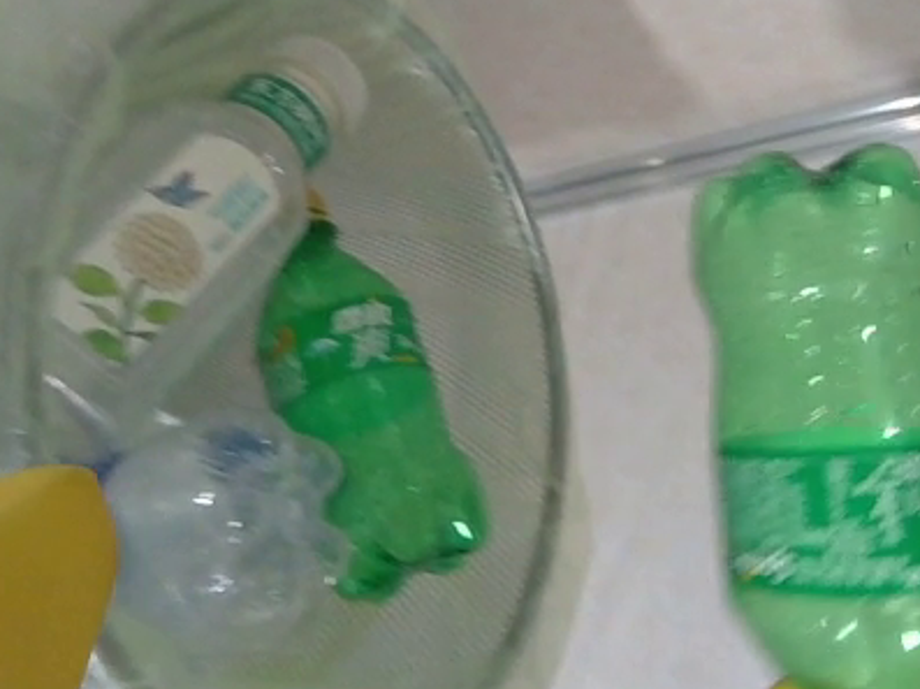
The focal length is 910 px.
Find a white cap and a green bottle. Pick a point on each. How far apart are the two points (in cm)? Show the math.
White cap: at (311, 61), depth ≈ 33.6 cm
Green bottle: at (863, 564), depth ≈ 18.8 cm
Gap in the image plane ≈ 20.4 cm
Depth gap = 33.6 − 18.8 = 14.8 cm
Total distance = √(gap in the image plane² + depth gap²) = √(20.4² + 14.8²) = 25.2 cm
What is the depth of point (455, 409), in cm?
41.2
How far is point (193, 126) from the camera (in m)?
0.27
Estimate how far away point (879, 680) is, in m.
0.18
